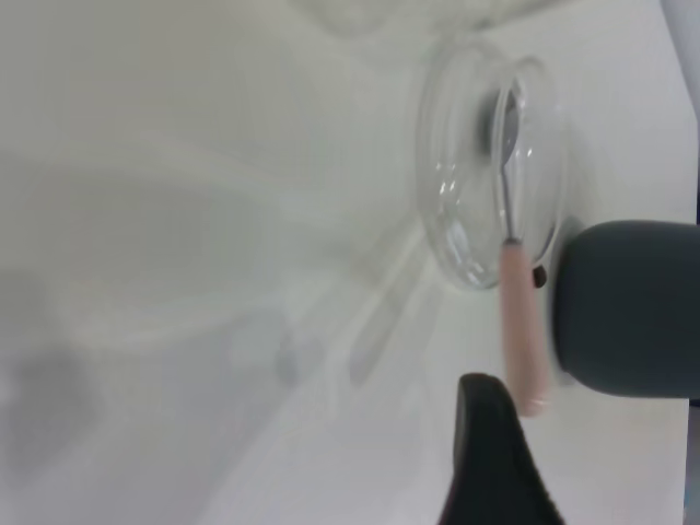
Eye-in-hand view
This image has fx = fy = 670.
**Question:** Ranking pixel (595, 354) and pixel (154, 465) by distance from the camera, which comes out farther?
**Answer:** Pixel (595, 354).

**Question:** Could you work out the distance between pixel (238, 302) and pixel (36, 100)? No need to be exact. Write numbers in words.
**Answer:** Six centimetres.

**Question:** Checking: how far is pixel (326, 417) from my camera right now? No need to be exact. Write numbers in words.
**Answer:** Nineteen centimetres.

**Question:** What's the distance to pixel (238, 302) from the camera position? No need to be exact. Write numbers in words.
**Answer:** Sixteen centimetres.

